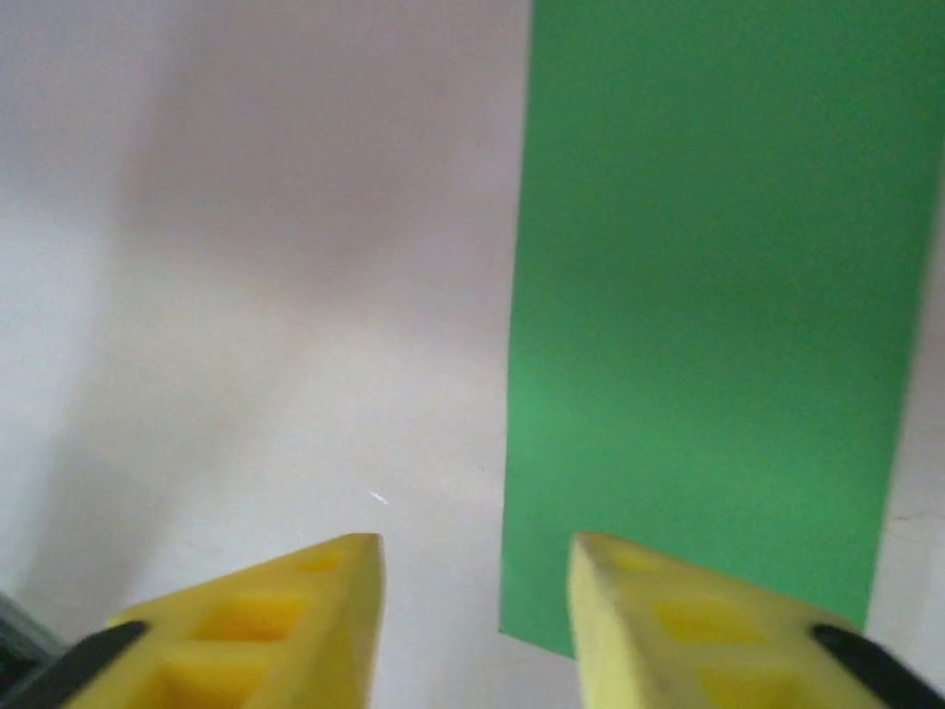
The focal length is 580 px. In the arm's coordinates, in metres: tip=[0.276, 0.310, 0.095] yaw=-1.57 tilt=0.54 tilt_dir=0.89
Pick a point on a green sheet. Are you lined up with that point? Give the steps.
Green sheet: pixel (730, 176)
Where the gripper would land: (597, 434)
Error right in the image ≈ 0.031 m
Error up in the image ≈ 0.071 m
Image right, in the arm's axes = (cos(yaw), sin(yaw)) = (cos(-1.57), sin(-1.57)) = (0.001, -1.000)
Image up, in the arm's axes = (-sin(yaw), cos(yaw)) = (1.000, 0.001)
Move = error right * image right + error up * image up = 0.031 * (0.001, -1.000) + 0.071 * (1.000, 0.001) = (0.071, -0.031) m
New position = tip + move = (0.276, 0.310) + (0.071, -0.031) = (0.347, 0.279) m
Distance to move = sqrt(0.071^2 + (-0.031)^2) = 0.077 m
Lined up (within 0.02 m)? 0.077 >= 0.02, so no
